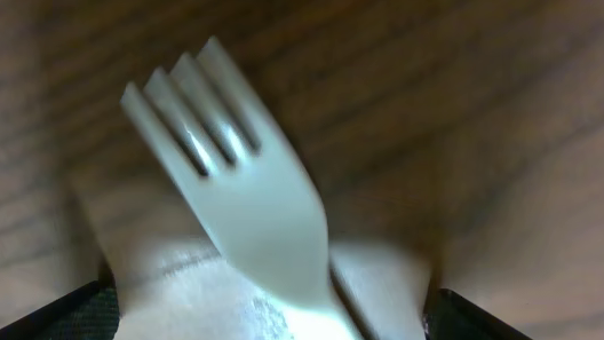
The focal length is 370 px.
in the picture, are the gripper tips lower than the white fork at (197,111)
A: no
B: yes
B: yes
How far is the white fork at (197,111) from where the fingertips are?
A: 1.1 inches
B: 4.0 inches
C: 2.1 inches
C: 2.1 inches
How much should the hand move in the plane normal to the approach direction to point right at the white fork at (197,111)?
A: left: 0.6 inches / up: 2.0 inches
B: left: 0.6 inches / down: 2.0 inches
A: left: 0.6 inches / up: 2.0 inches
